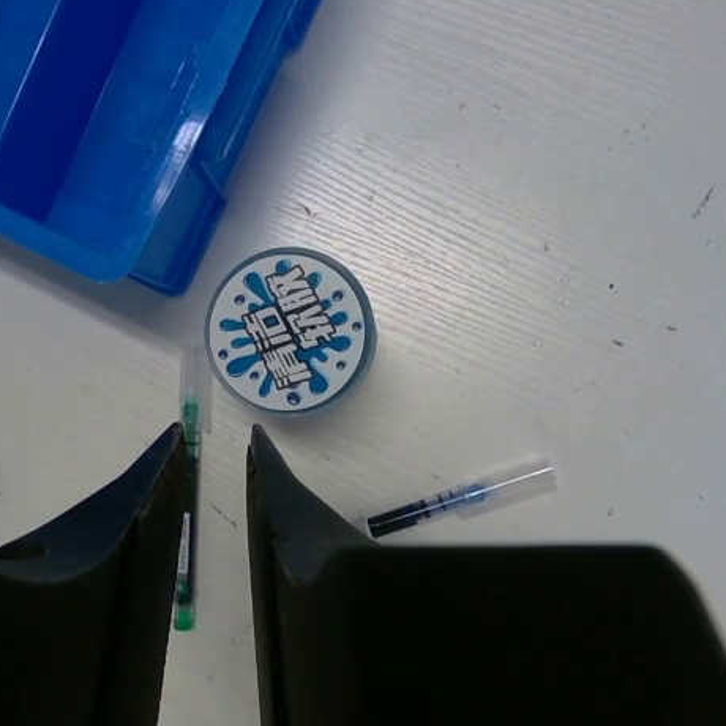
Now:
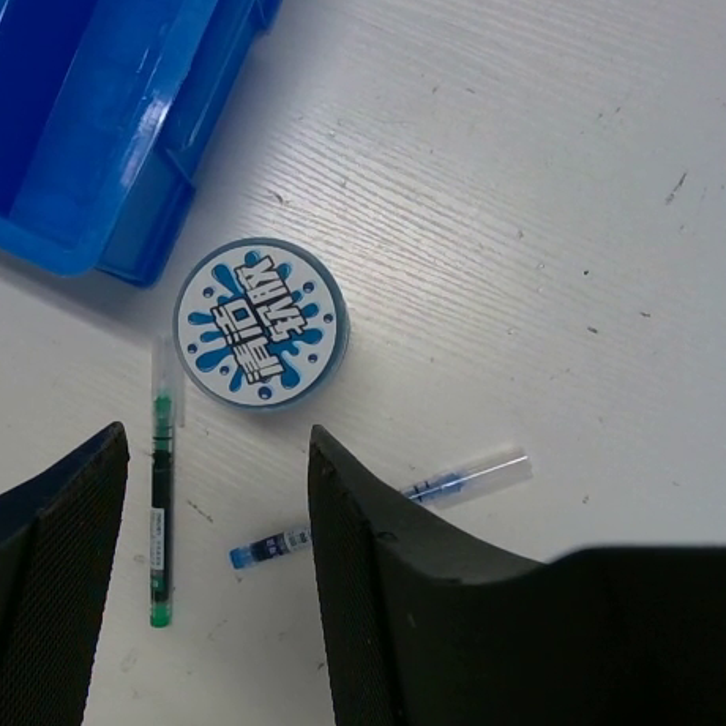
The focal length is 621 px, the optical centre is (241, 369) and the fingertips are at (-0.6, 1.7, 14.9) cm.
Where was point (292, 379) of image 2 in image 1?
[320, 385]
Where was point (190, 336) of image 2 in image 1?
[221, 342]
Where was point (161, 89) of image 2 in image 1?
[198, 104]
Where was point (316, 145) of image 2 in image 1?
[344, 160]
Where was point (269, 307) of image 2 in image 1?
[299, 314]
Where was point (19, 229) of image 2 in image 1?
[57, 236]
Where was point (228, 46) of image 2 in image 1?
[261, 64]
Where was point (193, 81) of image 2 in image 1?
[228, 97]
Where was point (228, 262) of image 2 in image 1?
[259, 271]
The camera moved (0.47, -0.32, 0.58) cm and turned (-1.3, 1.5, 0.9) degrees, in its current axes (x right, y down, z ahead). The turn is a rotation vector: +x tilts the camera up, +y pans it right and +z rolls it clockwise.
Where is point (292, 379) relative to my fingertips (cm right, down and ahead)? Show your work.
In image 1: (320, 385)
Lens distortion: small
Corrected for the turn = (320, 385) rotated by (1.3, -1.5, -0.9) degrees = (304, 370)
Shift in x = 304 - 292 = 12 px
Pixels from centre = 304 - 241 = 63 px
Depth = (focal length * move right - pixels from centre * move ahead) / shift = (621 * 0.47 - 63 * 0.58) / 12 = (291.87 - 36.54) / 12 = 255.33 / 12 = 21.3 cm
Right of the camera = (x - centre x) * depth / focal length = (292 - 241) * 21.3 / 621 = 1.7 cm
Down from the camera = (y - centre y) * depth / focal length = (379 - 369) * 21.3 / 621 = 0.3 cm
From the fingertips = (right, down, depth) - fingertips = (1.7, 0.3, 21.3) - (-0.6, 1.7, 14.9) = (2.3, -1.4, 6.4) cm
Between the fingers? no
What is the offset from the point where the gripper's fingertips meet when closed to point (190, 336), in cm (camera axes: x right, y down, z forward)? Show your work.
In image 1: (221, 342)
Lens distortion: small
Corrected for the turn = (221, 342) rotated by (1.3, -1.5, -0.9) degrees = (204, 328)
Shift in x = 204 - 190 = 14 px
Pixels from centre = 204 - 241 = -37 px
Depth = (focal length * move right - pixels from centre * move ahead) / shift = (621 * 0.47 - (-37) * 0.58) / 14 = (291.87 - (-21.46)) / 14 = 313.33 / 14 = 22.4 cm
Right of the camera = (x - centre x) * depth / focal length = (190 - 241) * 22.4 / 621 = -1.8 cm
Down from the camera = (y - centre y) * depth / focal length = (336 - 369) * 22.4 / 621 = -1.2 cm
From the fingertips = (right, down, depth) - fingertips = (-1.8, -1.2, 22.4) - (-0.6, 1.7, 14.9) = (-1.2, -2.9, 7.5) cm
Between the fingers? no
